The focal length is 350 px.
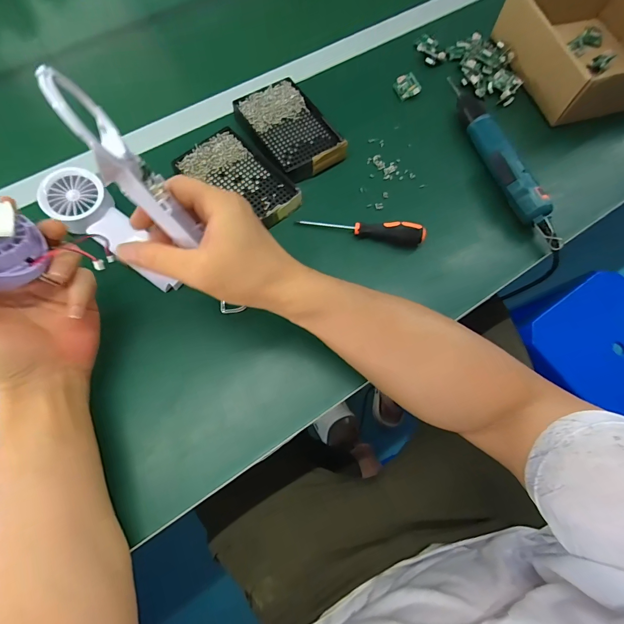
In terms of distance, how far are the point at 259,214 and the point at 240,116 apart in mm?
156

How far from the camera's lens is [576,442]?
26.0 cm

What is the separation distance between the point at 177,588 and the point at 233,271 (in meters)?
1.09

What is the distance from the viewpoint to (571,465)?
9.99 inches

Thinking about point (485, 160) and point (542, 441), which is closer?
point (542, 441)

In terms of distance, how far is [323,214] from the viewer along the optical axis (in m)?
0.43

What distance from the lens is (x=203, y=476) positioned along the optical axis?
336 mm

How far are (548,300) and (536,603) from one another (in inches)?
36.45

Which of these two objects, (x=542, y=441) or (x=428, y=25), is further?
(x=428, y=25)

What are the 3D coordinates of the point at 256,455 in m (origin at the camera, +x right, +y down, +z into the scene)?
(-0.053, 0.137, 0.337)

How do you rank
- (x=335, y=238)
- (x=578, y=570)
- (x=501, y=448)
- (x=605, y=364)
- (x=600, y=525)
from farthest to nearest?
(x=605, y=364) → (x=335, y=238) → (x=501, y=448) → (x=578, y=570) → (x=600, y=525)

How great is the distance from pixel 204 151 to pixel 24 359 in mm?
296

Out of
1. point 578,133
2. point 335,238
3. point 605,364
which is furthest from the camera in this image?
point 605,364

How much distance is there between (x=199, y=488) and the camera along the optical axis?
33.1 cm

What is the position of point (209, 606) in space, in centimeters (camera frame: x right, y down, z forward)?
(-28.1, 80.6, 96.1)

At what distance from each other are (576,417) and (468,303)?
0.662 feet

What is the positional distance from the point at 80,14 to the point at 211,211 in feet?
2.39

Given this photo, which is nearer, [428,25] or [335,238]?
[335,238]

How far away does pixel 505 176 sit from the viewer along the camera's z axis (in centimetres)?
41.9

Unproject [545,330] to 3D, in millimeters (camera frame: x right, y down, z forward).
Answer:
(703, 57, 1057)

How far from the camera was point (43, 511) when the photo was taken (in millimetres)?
252

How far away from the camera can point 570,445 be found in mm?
261

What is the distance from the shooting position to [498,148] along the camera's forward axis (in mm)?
427
